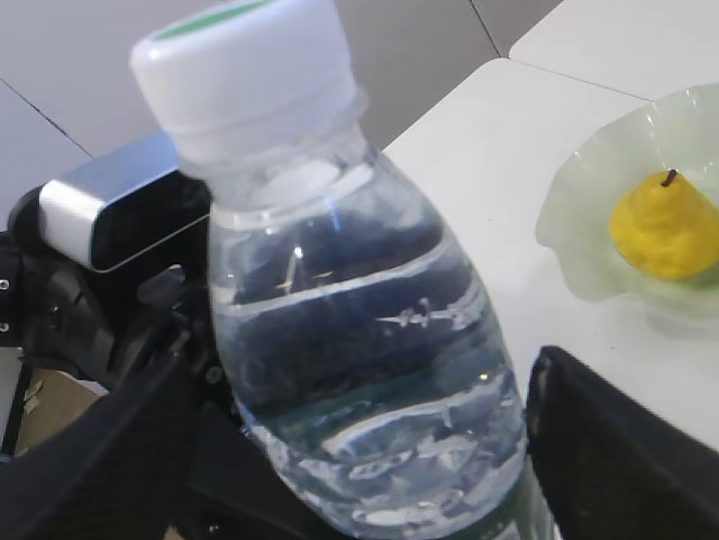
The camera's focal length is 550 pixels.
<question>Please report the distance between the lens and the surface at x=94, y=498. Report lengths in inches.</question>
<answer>3.1 in</answer>
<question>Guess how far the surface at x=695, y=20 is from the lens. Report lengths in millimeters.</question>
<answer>588 mm</answer>
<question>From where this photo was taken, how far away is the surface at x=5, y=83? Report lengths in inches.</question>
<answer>37.2 in</answer>
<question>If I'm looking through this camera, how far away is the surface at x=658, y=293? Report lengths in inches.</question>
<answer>15.9 in</answer>
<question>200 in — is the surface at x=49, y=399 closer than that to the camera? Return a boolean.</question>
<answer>True</answer>
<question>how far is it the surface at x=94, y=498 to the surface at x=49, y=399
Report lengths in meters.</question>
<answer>2.746 m</answer>
